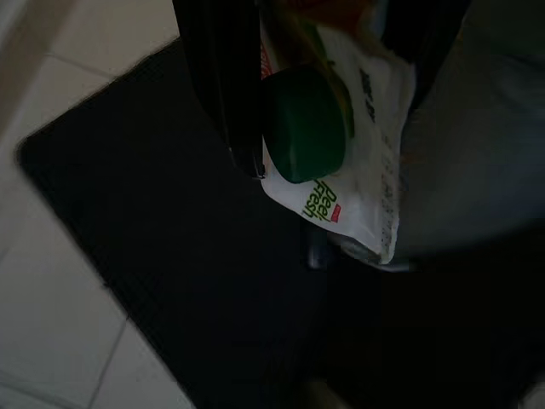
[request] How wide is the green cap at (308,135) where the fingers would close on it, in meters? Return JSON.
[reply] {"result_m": 0.020}
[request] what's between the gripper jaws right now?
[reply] a mostly white printed package
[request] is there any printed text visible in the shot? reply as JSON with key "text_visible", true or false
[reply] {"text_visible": true}
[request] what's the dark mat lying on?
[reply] light tiled floor
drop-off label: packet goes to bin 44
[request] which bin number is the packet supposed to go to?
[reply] bin 44
